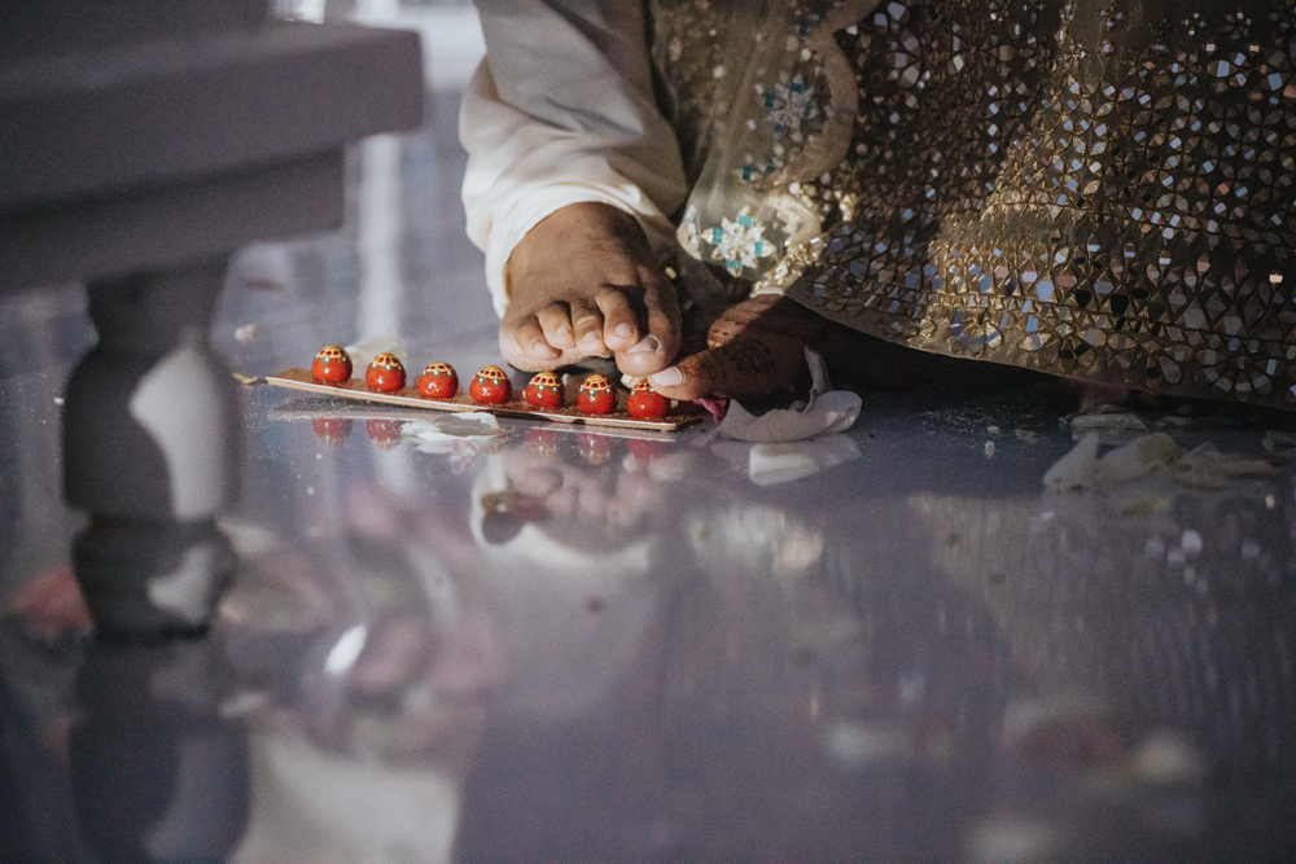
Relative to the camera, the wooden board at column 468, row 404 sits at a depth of 40 in.
